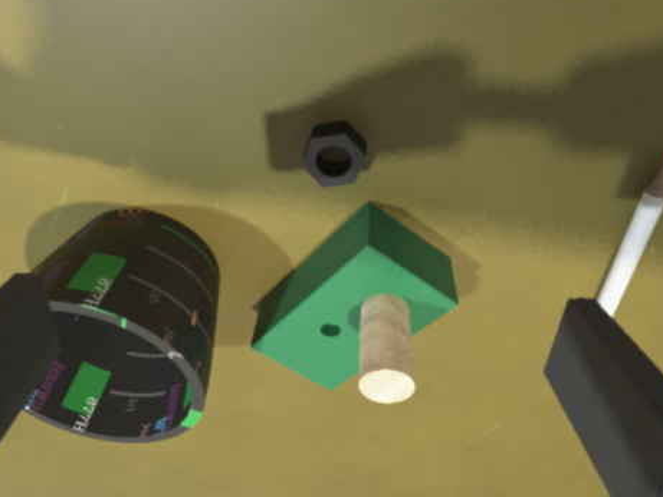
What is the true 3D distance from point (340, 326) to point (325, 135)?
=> about 3.0in
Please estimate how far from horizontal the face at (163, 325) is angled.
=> about 85 deg
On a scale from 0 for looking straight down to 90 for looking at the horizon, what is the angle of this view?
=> about 41 deg
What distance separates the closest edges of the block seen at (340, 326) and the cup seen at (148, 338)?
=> about 0.6in
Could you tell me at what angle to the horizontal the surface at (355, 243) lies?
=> about 90 deg
